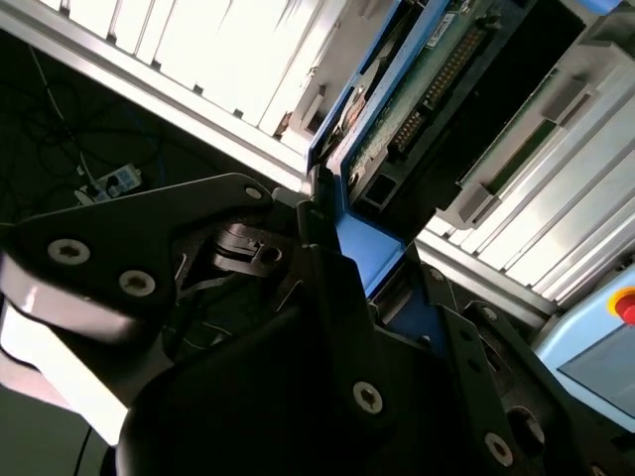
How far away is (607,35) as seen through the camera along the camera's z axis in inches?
11.34

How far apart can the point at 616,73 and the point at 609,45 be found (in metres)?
0.07

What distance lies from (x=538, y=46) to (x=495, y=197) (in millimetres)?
266

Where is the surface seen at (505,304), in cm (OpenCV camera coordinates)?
(21.5, 7.8, 44.3)

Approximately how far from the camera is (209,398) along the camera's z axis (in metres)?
0.06

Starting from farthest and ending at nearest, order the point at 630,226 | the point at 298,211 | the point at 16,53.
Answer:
the point at 16,53 > the point at 630,226 > the point at 298,211

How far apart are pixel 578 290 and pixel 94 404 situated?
1.609 feet

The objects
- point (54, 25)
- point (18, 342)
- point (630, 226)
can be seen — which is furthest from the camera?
point (630, 226)

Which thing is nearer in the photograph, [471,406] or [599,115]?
[471,406]

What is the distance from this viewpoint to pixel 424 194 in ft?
0.43

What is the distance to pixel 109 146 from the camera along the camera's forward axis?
1.24m

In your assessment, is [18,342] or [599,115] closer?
[18,342]

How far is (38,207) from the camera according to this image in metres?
1.33

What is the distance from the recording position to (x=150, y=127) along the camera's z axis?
1208mm

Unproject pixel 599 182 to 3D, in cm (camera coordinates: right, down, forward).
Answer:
(27.1, -5.1, 37.2)

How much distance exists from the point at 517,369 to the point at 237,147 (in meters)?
0.31

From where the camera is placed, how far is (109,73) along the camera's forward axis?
336 millimetres

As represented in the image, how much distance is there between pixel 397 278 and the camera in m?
0.13

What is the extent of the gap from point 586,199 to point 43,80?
4.556ft

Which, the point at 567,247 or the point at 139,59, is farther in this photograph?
the point at 567,247

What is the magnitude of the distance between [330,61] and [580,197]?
274mm

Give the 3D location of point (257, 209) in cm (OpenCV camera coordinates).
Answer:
(-1.6, -0.7, 10.9)

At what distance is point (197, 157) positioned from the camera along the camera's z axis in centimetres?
124.8
